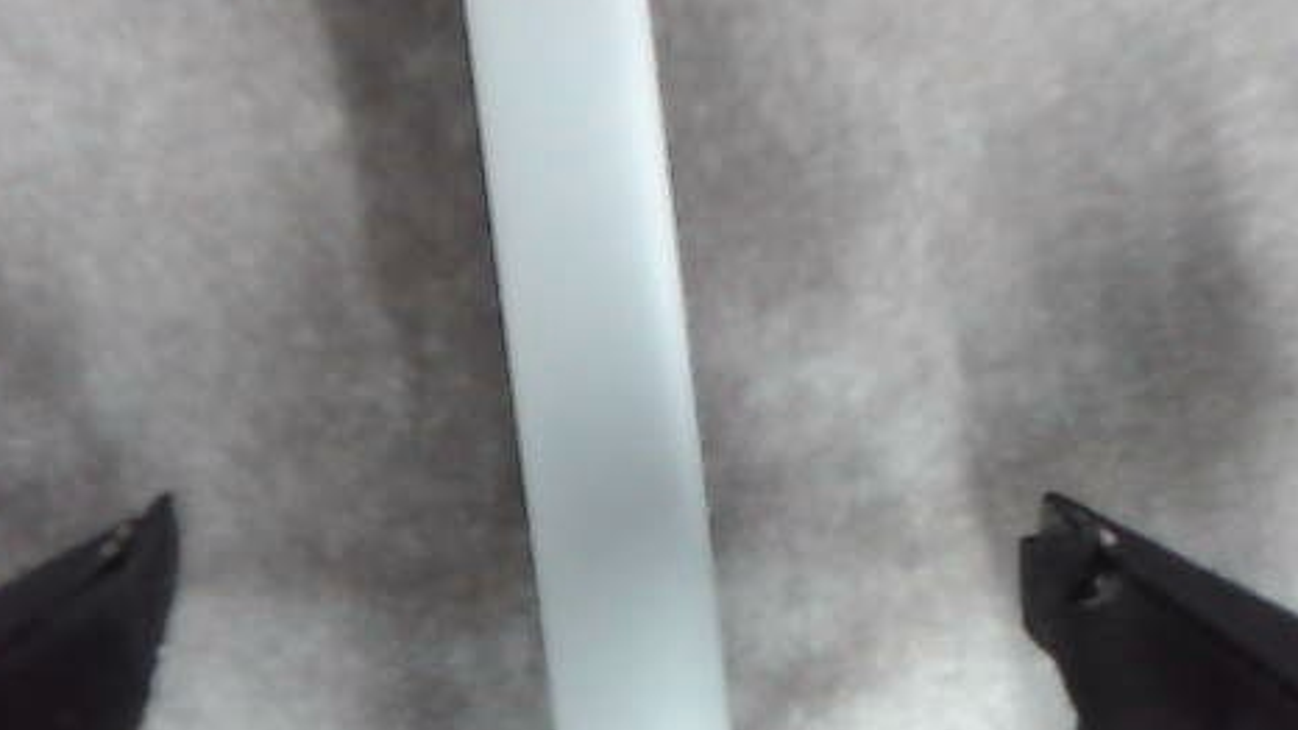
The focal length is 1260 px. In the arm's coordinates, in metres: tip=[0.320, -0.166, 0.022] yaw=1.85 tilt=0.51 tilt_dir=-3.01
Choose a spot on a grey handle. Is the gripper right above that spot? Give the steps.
Grey handle: at (575, 313)
Spot straight below the gripper: (608, 541)
Gap right in the image ≈ -0.004 m
Gap up in the image ≈ 0.022 m
Image right, in the arm's axes = (cos(yaw), sin(yaw)) = (cos(1.85), sin(1.85)) = (-0.276, 0.961)
Image up, in the arm's axes = (-sin(yaw), cos(yaw)) = (-0.961, -0.276)
Move = gap right * image right + gap up * image up = -0.004 * (-0.276, 0.961) + 0.022 * (-0.961, -0.276) = (-0.020, -0.010) m
Target = tip + move = (0.320, -0.166) + (-0.020, -0.010) = (0.300, -0.176) m
Distance to move = sqrt((-0.020)^2 + (-0.010)^2) = 0.022 m
Lined up (within 0.02 m)? 0.022 >= 0.02, so no
